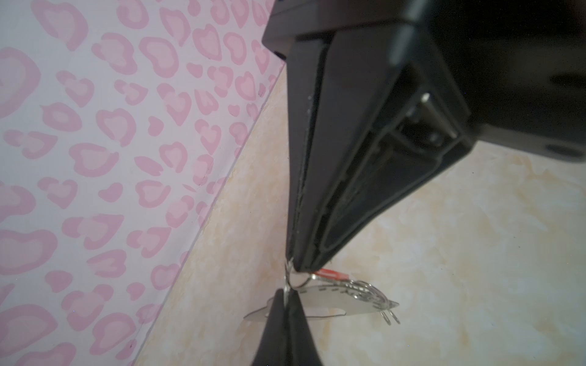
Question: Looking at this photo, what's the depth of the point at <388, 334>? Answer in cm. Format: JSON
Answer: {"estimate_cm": 21.9}

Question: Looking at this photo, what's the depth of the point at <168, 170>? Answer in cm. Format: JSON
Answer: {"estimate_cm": 45.4}

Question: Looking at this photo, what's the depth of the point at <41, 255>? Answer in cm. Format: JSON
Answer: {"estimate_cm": 33.2}

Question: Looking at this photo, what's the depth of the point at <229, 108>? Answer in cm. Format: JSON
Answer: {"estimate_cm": 54.6}

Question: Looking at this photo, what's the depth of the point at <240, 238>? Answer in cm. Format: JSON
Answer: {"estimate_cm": 40.5}

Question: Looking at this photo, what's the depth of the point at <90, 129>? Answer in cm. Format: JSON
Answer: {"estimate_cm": 35.8}

